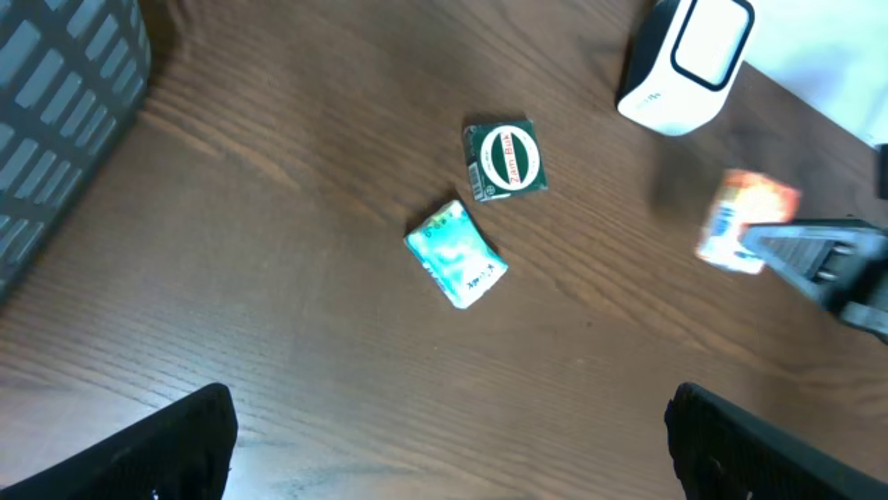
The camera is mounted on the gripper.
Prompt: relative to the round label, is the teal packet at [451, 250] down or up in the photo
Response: Down.

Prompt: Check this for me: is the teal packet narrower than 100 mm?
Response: Yes.

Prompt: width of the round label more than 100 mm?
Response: No.

